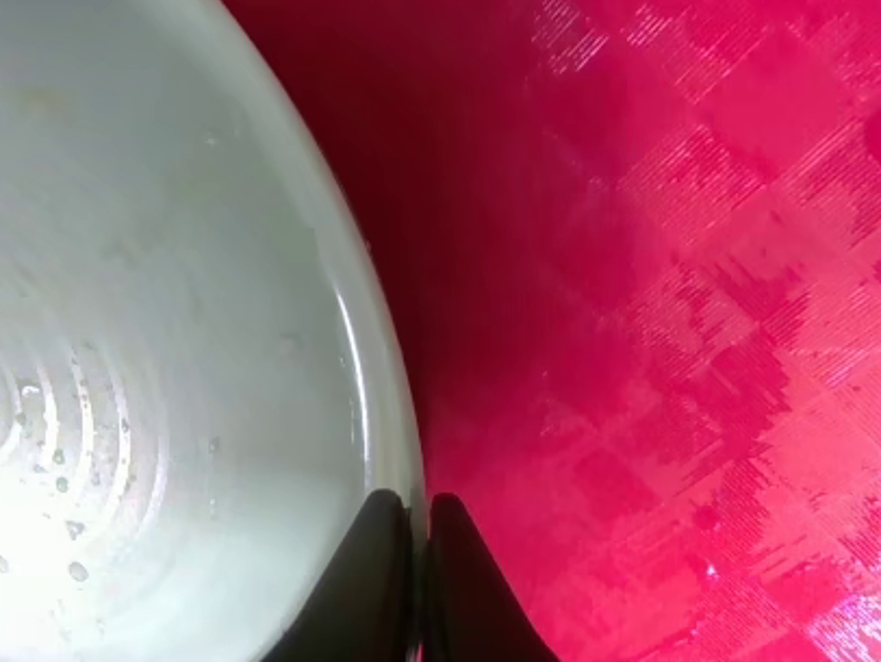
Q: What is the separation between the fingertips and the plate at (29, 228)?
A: about 3 inches
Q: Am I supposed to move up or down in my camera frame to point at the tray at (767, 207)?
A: up
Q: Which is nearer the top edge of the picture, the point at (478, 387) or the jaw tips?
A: the point at (478, 387)
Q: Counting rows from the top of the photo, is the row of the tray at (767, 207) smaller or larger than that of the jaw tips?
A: smaller
